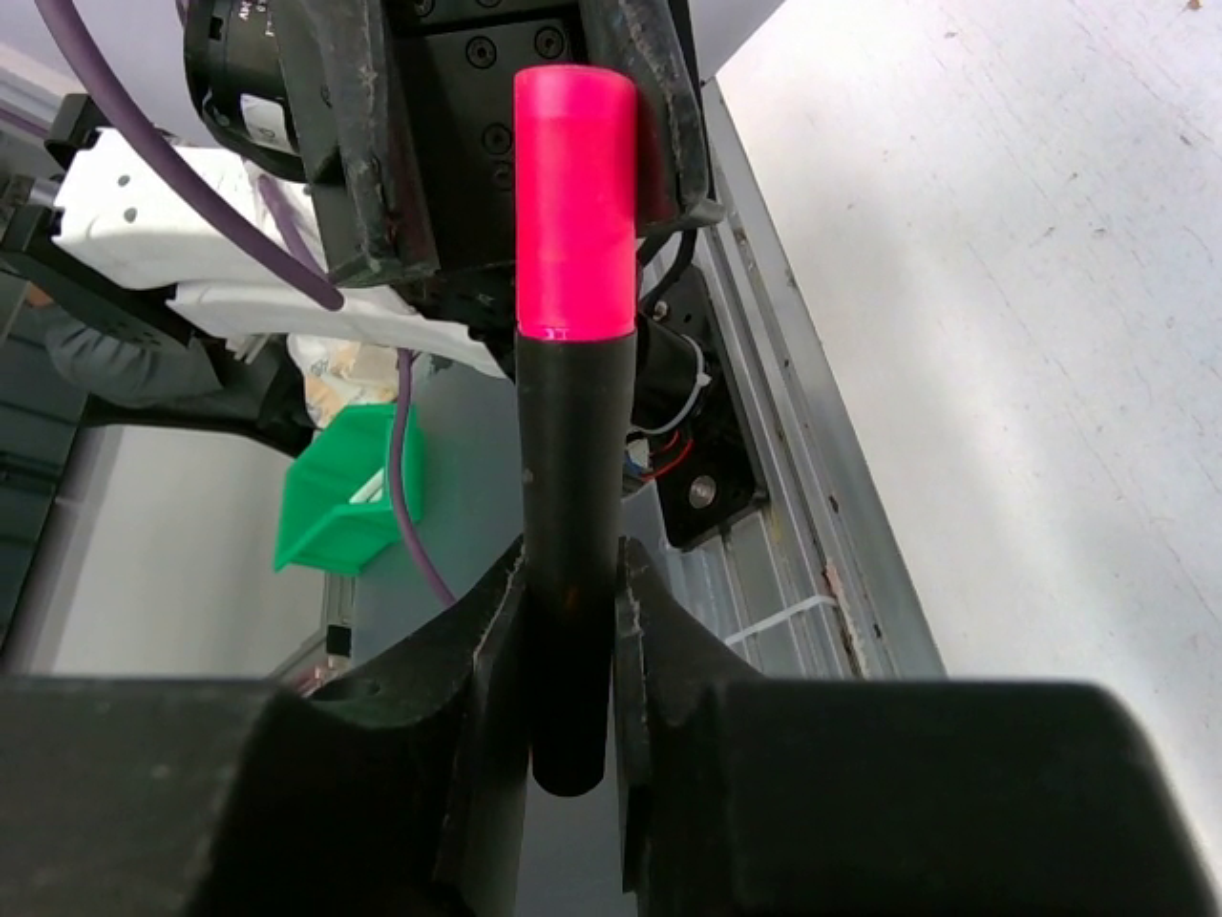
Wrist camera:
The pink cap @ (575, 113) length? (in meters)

The estimated length of the pink cap @ (575, 113) is 0.032 metres.

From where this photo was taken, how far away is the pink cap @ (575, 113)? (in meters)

The range from the camera to the pink cap @ (575, 113) is 0.089 metres.

